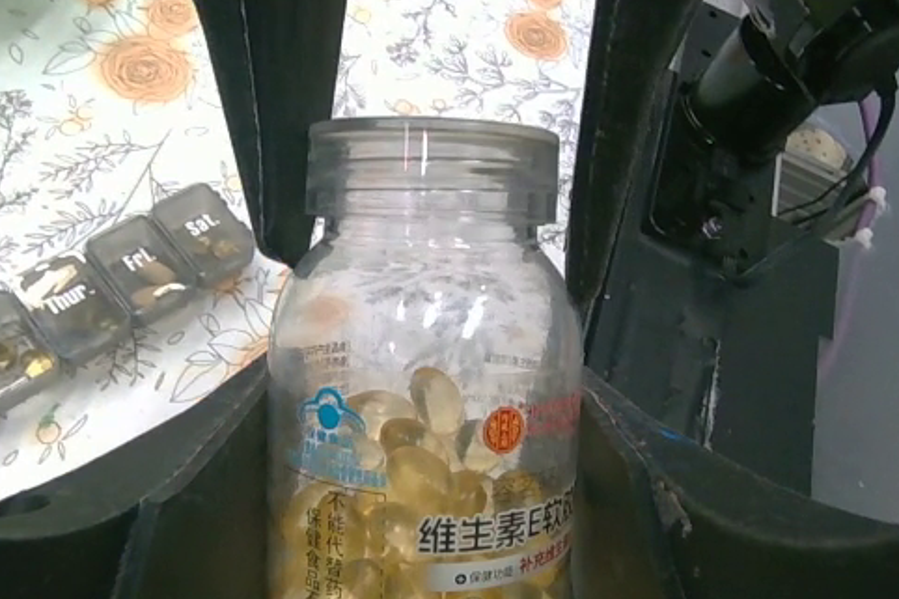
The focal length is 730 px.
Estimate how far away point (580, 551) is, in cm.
11.5
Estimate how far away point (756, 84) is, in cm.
37.9
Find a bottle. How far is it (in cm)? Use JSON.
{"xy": [428, 351], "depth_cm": 9.6}
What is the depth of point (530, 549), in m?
0.102
